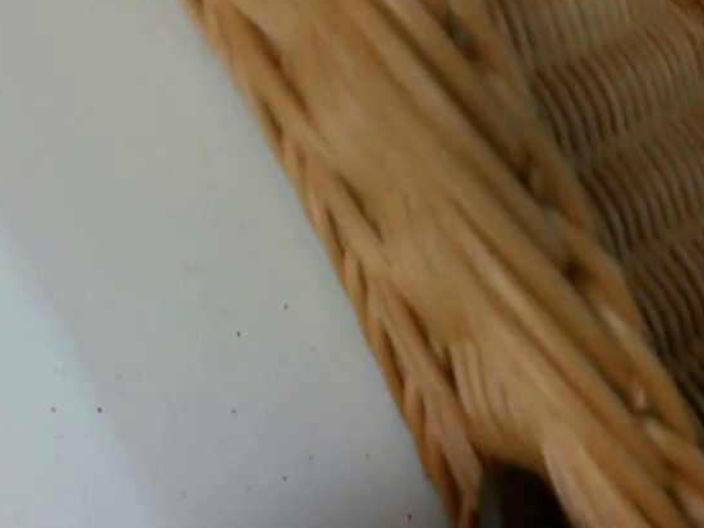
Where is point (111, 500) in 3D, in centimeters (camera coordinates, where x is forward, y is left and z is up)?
(12.8, 3.9, -3.9)

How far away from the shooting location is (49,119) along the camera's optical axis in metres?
0.142

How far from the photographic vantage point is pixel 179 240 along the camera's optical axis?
0.148m

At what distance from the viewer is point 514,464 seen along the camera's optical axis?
0.354 feet

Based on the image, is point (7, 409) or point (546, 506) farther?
point (7, 409)

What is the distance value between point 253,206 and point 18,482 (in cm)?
6.7

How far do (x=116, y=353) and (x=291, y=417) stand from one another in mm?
35

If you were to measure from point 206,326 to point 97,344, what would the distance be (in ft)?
0.066

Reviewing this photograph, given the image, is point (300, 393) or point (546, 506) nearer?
point (546, 506)

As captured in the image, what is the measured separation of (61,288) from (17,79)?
0.039 meters

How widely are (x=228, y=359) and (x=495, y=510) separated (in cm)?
6.3

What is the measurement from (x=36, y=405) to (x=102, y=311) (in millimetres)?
19

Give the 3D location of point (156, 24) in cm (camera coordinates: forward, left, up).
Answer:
(16.0, 3.9, 4.8)

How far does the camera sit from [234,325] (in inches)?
5.86

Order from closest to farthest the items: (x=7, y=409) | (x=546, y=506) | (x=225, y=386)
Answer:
(x=546, y=506), (x=7, y=409), (x=225, y=386)

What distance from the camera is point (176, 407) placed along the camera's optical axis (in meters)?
0.138

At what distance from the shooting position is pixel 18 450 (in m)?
0.123

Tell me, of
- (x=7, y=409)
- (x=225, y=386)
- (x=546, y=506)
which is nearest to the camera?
(x=546, y=506)

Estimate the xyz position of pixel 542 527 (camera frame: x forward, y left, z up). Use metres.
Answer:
(0.093, -0.023, -0.031)

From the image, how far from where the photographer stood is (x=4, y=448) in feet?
0.399

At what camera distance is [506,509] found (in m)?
0.099

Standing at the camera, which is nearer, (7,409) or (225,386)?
(7,409)

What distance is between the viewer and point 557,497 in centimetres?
9.9
